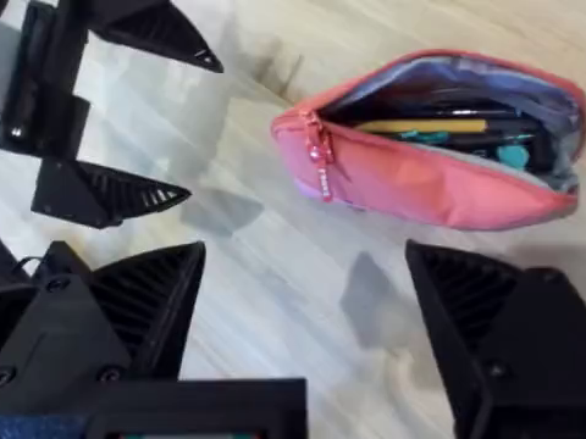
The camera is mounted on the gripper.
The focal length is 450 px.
width of the bag at [440, 183]?

Roughly 11.8 centimetres.

The bag at [440, 183] — real length?

Roughly 21.5 centimetres.

So how far away from us is the bag at [440, 183] in this picture?

Roughly 30.1 centimetres.

